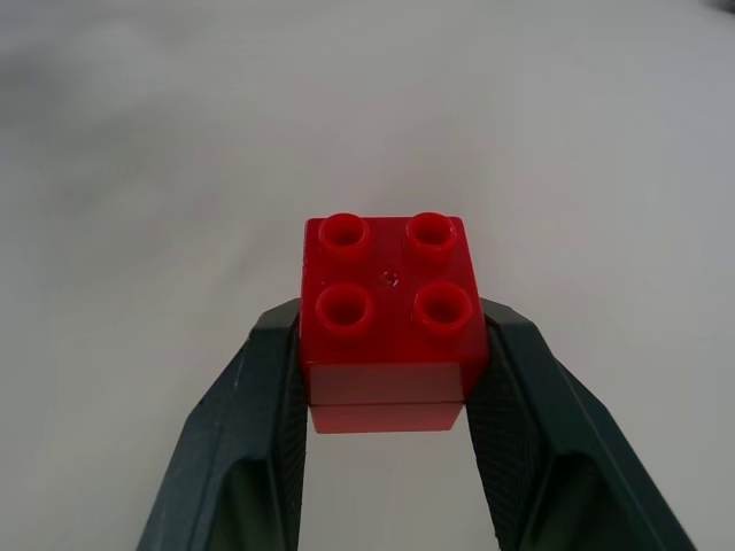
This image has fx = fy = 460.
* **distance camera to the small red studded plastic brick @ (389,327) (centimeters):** 7
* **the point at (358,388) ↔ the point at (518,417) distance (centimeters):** 3
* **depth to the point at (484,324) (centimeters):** 8
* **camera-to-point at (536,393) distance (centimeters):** 6
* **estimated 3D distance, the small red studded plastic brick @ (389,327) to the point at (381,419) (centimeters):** 3
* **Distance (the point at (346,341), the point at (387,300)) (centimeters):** 1
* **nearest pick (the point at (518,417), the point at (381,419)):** point at (518,417)
